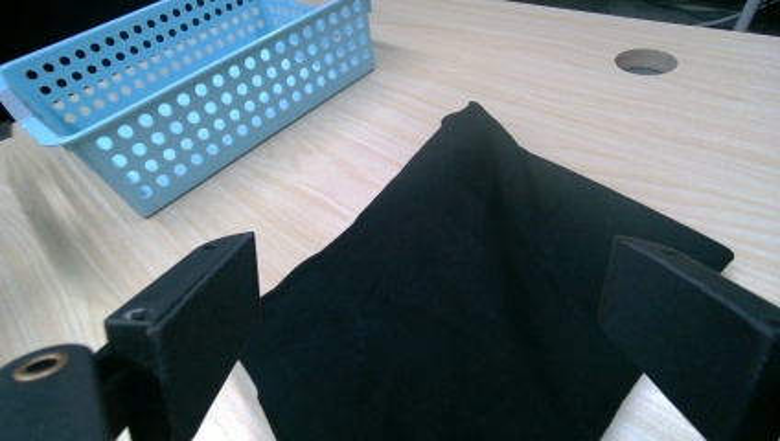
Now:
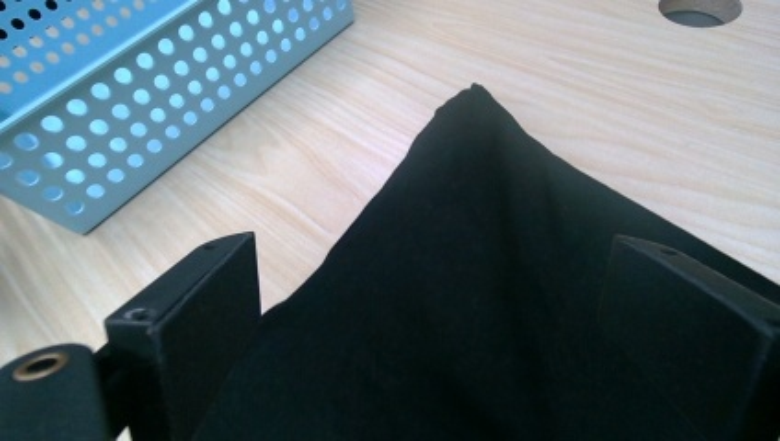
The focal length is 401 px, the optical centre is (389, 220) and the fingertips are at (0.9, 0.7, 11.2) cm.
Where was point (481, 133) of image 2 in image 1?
[477, 139]
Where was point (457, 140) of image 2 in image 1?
[457, 144]
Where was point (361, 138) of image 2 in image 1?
[381, 149]
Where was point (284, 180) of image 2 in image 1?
[316, 178]
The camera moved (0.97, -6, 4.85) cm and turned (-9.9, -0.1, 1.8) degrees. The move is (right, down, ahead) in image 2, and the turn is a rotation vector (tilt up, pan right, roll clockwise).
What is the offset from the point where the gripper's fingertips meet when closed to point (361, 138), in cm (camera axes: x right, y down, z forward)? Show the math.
Match in image 1: (381, 149)
Lens distortion: small
Without the rotation = (381, 149) rotated by (9.9, 0.1, -1.8) degrees = (378, 75)
Disparity in y = 75 - 138 = -63 px
Pixels from centre = 75 - 220 = -145 px
Depth = (focal length * move down - pixels from centre * move ahead) / disparity = (401 * (-6) - (-145) * 4.85) / (-63) = (-2406 - (-703.25)) / (-63) = -1702.75 / (-63) = 27.0 cm
Right of the camera = (x - centre x) * depth / focal length = (361 - 389) * 27.0 / 401 = -1.9 cm
Down from the camera = (y - centre y) * depth / focal length = (138 - 220) * 27.0 / 401 = -5.5 cm
From the fingertips = (right, down, depth) - fingertips = (-1.9, -5.5, 27.0) - (0.9, 0.7, 11.2) = (-2.8, -6.2, 15.8) cm
Would the fingertips close on that exact spot? no
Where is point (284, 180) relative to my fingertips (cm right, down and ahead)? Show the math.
Match in image 1: (316, 178)
Lens distortion: small
Without the rotation = (316, 178) rotated by (9.9, 0.1, -1.8) degrees = (312, 108)
Disparity in y = 108 - 180 = -72 px
Pixels from centre = 108 - 220 = -112 px
Depth = (focal length * move down - pixels from centre * move ahead) / disparity = (401 * (-6) - (-112) * 4.85) / (-72) = (-2406 - (-543.2)) / (-72) = -1862.8 / (-72) = 25.9 cm
Right of the camera = (x - centre x) * depth / focal length = (284 - 389) * 25.9 / 401 = -6.8 cm
Down from the camera = (y - centre y) * depth / focal length = (180 - 220) * 25.9 / 401 = -2.6 cm
From the fingertips = (right, down, depth) - fingertips = (-6.8, -2.6, 25.9) - (0.9, 0.7, 11.2) = (-7.7, -3.3, 14.7) cm
Would the fingertips close on that exact spot? no
